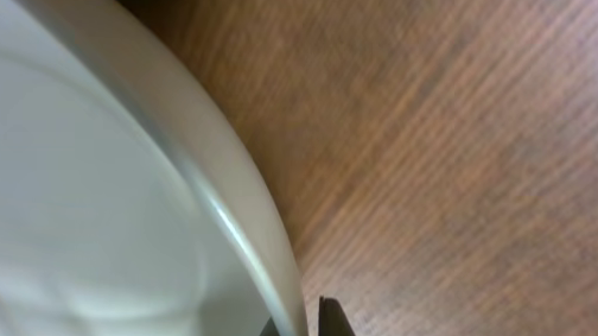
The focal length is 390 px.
far object pixel (432, 327) vs pixel (404, 5): pixel (432, 327)
pixel (387, 292) observed depth: 11 cm
nearer the camera, pixel (167, 198) or pixel (379, 32): pixel (379, 32)
camera-to-pixel (460, 215) distance: 10 cm
